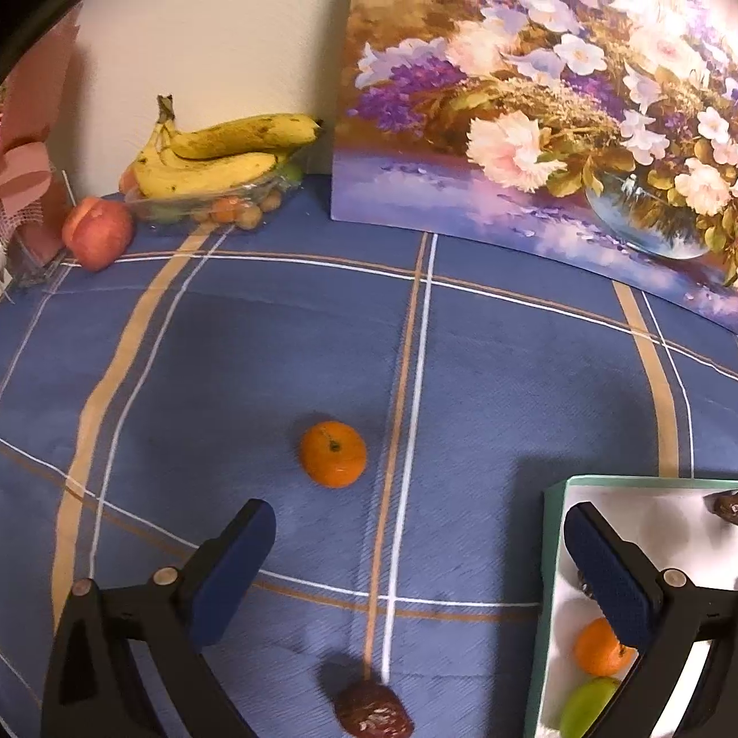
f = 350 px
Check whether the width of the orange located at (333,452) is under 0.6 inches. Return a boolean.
false
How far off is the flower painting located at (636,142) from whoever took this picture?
about 8 inches
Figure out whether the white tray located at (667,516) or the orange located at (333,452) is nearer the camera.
the orange
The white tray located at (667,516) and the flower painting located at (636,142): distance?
about 12 inches
